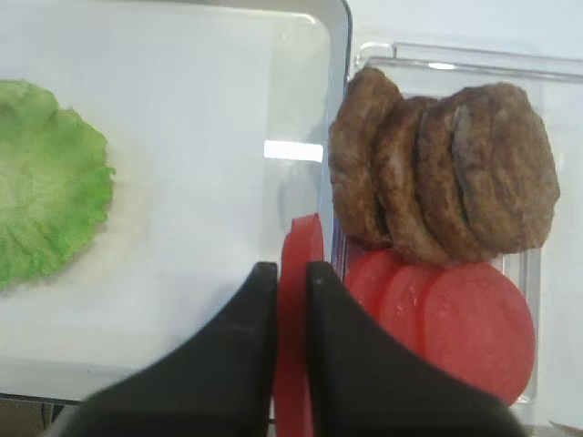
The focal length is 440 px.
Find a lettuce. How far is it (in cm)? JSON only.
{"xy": [56, 175], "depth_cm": 25.8}
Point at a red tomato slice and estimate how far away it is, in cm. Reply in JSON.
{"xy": [373, 269], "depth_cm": 22.2}
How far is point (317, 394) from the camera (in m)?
0.086
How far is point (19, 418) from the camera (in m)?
0.254
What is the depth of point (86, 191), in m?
0.256
